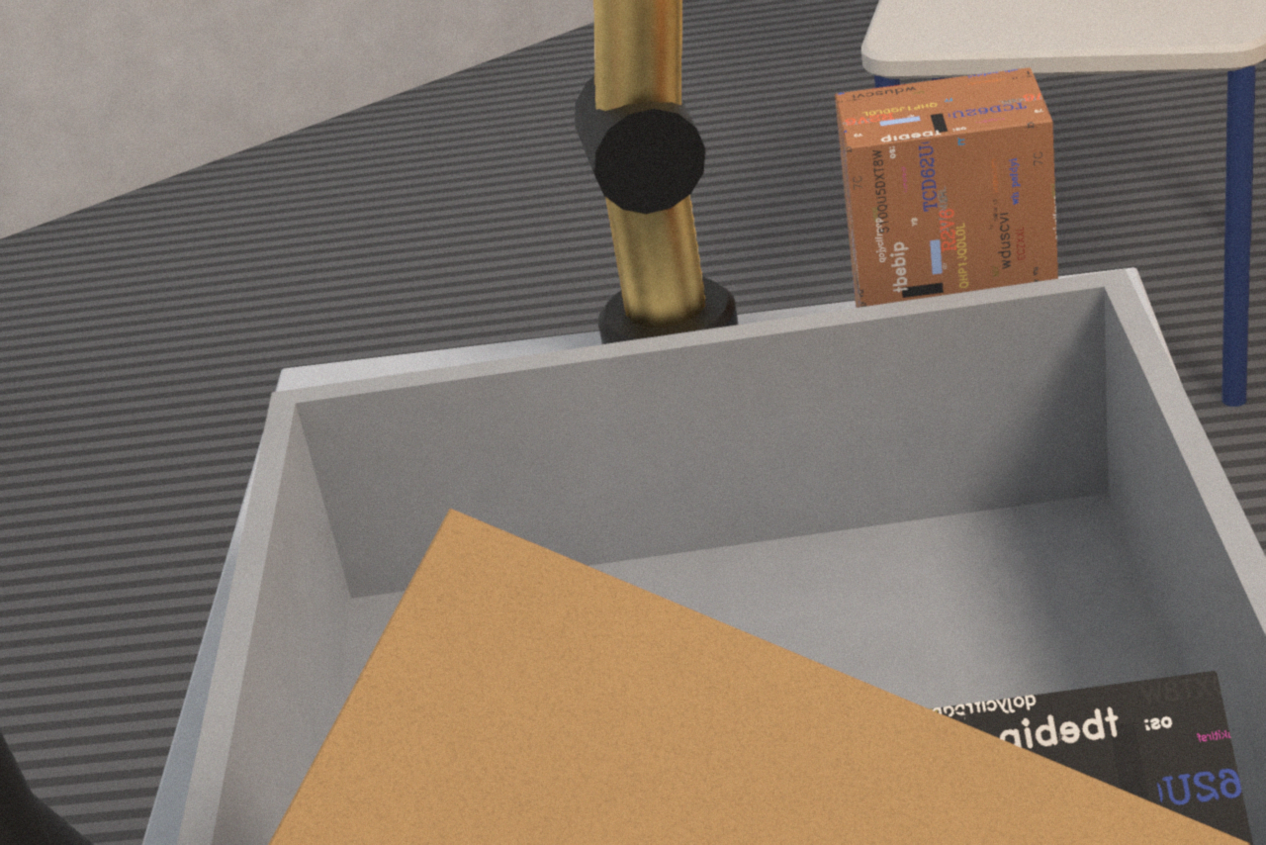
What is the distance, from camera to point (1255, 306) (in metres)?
2.551

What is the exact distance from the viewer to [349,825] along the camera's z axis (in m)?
0.537

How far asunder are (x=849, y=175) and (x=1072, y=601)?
22.6 cm

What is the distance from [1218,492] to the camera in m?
0.785

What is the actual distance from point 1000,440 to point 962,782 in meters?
0.398

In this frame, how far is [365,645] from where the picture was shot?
972 mm

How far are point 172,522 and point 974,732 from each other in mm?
2019

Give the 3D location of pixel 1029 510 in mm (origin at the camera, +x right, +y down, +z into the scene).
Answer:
(192, 42, 983)

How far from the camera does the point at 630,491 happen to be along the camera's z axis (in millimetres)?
974

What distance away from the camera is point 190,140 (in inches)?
131.43

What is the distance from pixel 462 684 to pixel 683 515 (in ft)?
1.373

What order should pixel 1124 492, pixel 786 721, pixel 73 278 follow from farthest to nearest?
pixel 73 278 → pixel 1124 492 → pixel 786 721

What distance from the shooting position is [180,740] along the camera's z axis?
36.95 inches

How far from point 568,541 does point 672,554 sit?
52mm

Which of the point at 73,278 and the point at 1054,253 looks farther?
the point at 73,278

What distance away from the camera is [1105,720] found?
2.175 feet

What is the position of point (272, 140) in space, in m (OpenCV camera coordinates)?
(-0.607, -0.475, 3.411)

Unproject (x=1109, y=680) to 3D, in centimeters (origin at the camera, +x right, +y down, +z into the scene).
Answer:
(20.6, 11.1, 87.7)

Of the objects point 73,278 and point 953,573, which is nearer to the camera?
point 953,573

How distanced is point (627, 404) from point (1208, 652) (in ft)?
0.943

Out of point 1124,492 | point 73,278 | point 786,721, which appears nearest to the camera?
point 786,721

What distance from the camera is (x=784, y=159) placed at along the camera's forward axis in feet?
10.086
